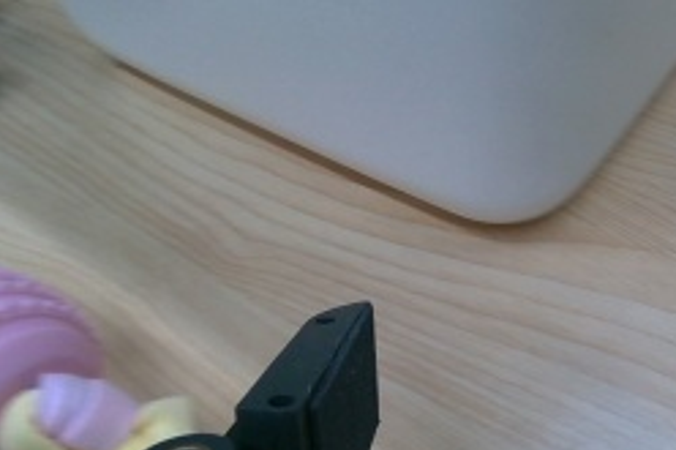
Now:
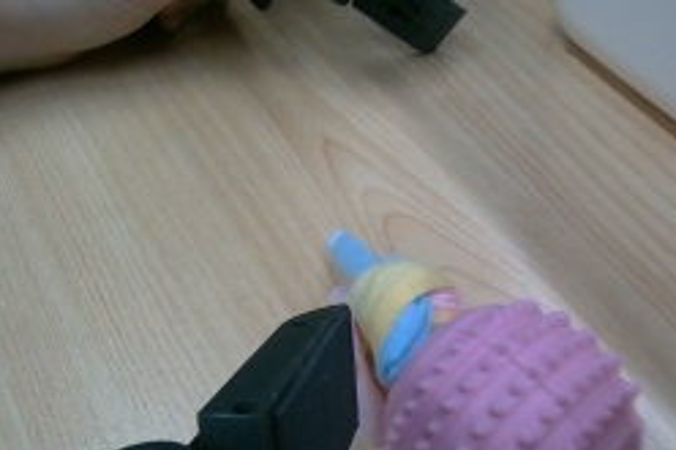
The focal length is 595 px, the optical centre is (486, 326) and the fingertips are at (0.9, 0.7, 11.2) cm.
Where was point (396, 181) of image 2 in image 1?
out of view
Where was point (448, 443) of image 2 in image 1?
out of view
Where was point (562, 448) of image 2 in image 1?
out of view
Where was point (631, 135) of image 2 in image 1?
[171, 121]
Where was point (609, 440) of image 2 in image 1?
out of view
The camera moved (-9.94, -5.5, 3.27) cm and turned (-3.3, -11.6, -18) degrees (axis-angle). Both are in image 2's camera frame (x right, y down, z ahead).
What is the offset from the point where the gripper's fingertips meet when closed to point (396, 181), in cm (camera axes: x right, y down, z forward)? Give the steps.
Match in image 1: out of view, so can't triangulate
Estimated depth ~ 21.2 cm
Right of the camera = (x - centre x) * depth / focal length = (396 - 486) * 21.2 / 595 = -3.2 cm
Down from the camera = (y - centre y) * depth / focal length = (181 - 326) * 21.2 / 595 = -5.2 cm
Offset = (right, down, depth) - fingertips = (-3.2, -5.2, 21.2) - (0.9, 0.7, 11.2) = (-4.1, -5.9, 10.0) cm
If I closed now, would that point be between the fingertips? no
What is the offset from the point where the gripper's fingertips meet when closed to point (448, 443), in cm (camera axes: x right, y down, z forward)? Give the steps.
Match in image 1: out of view, so can't triangulate
Estimated depth ~ 11.0 cm
Right of the camera = (x - centre x) * depth / focal length = (448 - 486) * 11.0 / 595 = -0.7 cm
Down from the camera = (y - centre y) * depth / focal length = (443 - 326) * 11.0 / 595 = 2.2 cm
Offset = (right, down, depth) - fingertips = (-0.7, 2.2, 11.0) - (0.9, 0.7, 11.2) = (-1.6, 1.5, -0.2) cm
If I closed now, would that point be between the fingertips? maybe
